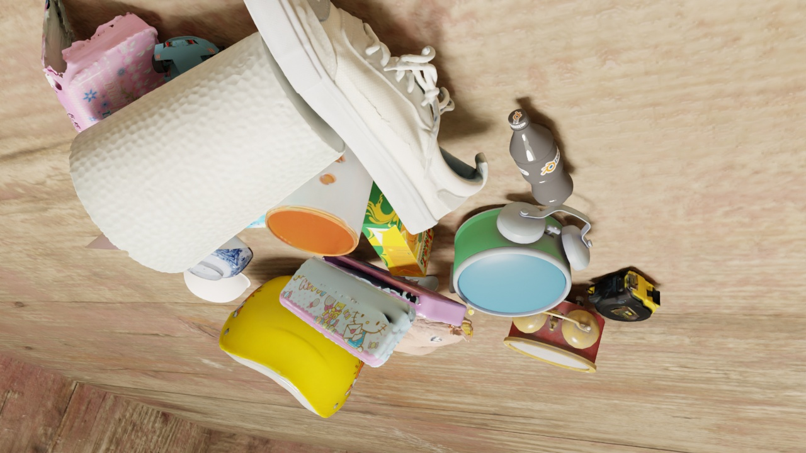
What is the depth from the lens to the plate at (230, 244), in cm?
66.5
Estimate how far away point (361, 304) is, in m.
0.631
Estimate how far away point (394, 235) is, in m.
0.597
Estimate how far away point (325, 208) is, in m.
0.478
